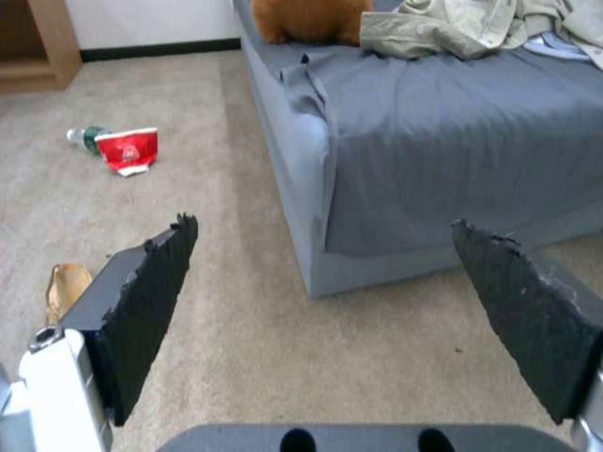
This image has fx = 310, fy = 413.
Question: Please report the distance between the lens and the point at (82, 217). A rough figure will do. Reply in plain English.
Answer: Seen from the camera, the point at (82, 217) lies at a depth of 80 cm.

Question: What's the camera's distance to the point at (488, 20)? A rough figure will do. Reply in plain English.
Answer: Along the camera's viewing axis, the point at (488, 20) is 71 cm out.

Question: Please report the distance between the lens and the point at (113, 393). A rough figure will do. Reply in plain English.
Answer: Along the camera's viewing axis, the point at (113, 393) is 7 cm out.

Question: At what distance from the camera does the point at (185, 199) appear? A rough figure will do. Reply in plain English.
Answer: The depth at the point at (185, 199) is 86 cm.

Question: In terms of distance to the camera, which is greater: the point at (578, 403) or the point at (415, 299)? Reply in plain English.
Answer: Between the point at (578, 403) and the point at (415, 299), the one lying at greater depth is the point at (415, 299).

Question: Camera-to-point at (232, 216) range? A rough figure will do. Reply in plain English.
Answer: Along the camera's viewing axis, the point at (232, 216) is 82 cm out.

